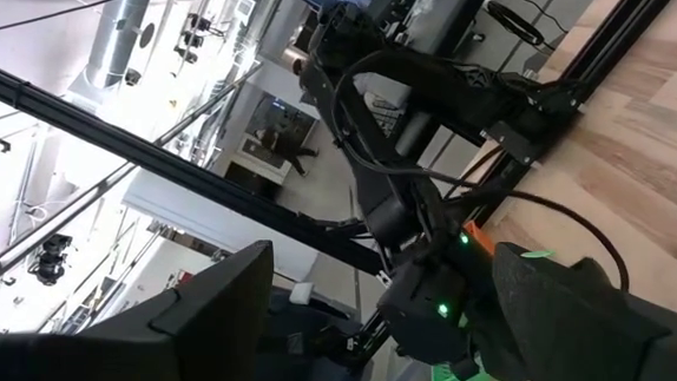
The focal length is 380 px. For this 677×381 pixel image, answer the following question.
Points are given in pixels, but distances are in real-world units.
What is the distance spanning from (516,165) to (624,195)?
20.1cm

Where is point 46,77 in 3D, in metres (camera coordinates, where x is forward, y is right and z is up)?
(3.202, -2.415, 0.938)

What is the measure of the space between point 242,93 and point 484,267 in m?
4.99

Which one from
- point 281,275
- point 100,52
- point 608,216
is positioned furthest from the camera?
point 281,275

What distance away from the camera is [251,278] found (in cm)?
8.9

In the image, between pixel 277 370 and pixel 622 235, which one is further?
pixel 277 370

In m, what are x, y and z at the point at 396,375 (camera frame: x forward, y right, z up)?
(1.919, 0.295, -0.935)

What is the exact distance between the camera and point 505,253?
0.10 m

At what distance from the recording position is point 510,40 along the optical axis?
2.72 meters

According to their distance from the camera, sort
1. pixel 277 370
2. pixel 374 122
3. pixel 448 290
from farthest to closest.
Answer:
pixel 277 370
pixel 374 122
pixel 448 290

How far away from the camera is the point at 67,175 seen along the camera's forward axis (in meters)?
3.82

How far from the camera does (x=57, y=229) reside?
10.092 ft

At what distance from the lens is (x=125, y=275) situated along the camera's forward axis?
4.87 meters

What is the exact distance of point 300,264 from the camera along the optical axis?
4.63 m

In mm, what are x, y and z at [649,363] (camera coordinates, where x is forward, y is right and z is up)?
(57, 47, -26)

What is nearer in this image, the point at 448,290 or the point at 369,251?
the point at 448,290

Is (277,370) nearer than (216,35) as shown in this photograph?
Yes

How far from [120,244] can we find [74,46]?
8.186ft

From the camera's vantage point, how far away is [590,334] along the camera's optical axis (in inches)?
2.70

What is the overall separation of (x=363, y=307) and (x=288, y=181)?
8.138ft

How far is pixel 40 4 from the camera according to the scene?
9.230 ft

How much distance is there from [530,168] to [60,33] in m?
3.79

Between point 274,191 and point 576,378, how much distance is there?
5.16m
